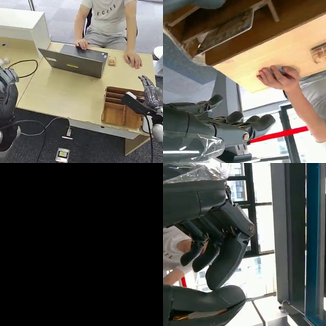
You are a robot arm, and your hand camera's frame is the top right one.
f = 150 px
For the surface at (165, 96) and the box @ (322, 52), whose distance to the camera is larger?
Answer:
The surface at (165, 96)
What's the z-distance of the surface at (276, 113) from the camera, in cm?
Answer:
374.1cm
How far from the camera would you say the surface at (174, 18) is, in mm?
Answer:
147mm
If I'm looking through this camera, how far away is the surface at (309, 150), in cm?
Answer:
311.1cm
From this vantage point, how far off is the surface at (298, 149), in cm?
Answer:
320.3cm
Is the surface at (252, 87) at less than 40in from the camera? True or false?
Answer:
True
